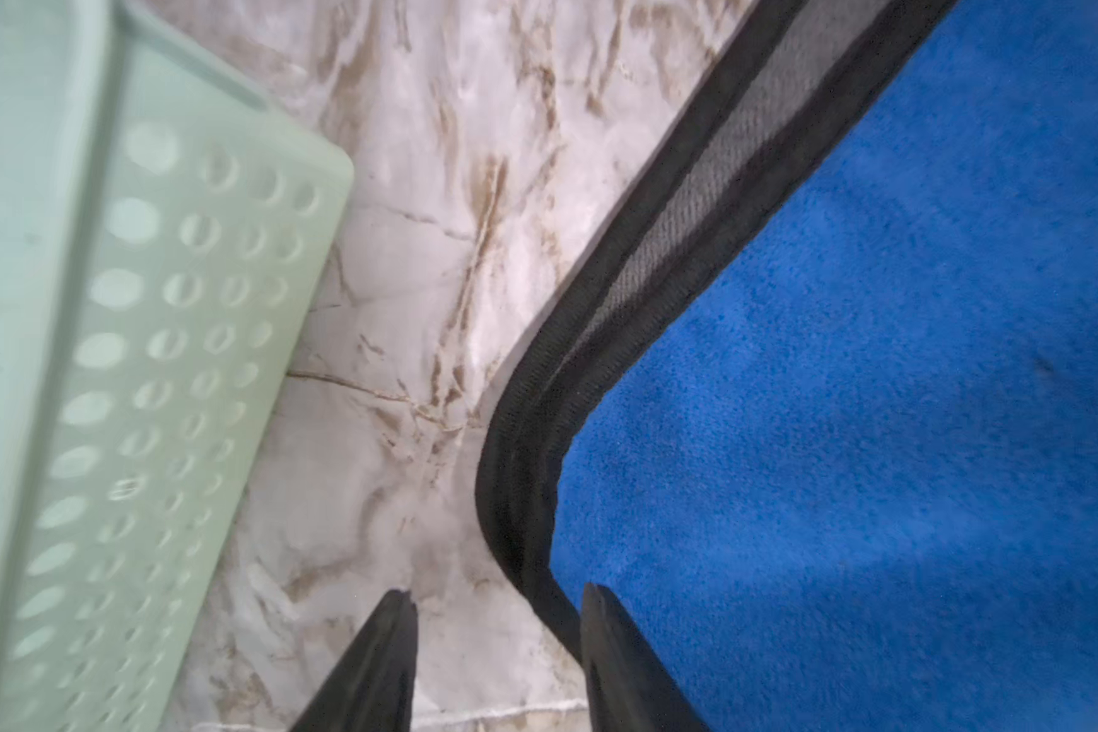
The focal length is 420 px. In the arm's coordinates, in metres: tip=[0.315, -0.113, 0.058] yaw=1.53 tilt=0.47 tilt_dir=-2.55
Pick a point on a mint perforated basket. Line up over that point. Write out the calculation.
Mint perforated basket: at (123, 207)
Where the gripper would land: (541, 517)
Offset right in the picture: about -0.066 m
Offset up in the picture: about 0.079 m
Picture right, in the arm's axes = (cos(yaw), sin(yaw)) = (cos(1.53), sin(1.53)) = (0.041, 0.999)
Picture up, in the arm's axes = (-sin(yaw), cos(yaw)) = (-0.999, 0.041)
Move = offset right * picture right + offset up * picture up = -0.066 * (0.041, 0.999) + 0.079 * (-0.999, 0.041) = (-0.082, -0.063) m
Goal = tip + move = (0.315, -0.113) + (-0.082, -0.063) = (0.233, -0.176) m
Length of the move = sqrt((-0.082)^2 + (-0.063)^2) = 0.103 m
Lined up already (within 0.02 m)? 0.103 >= 0.02, so no
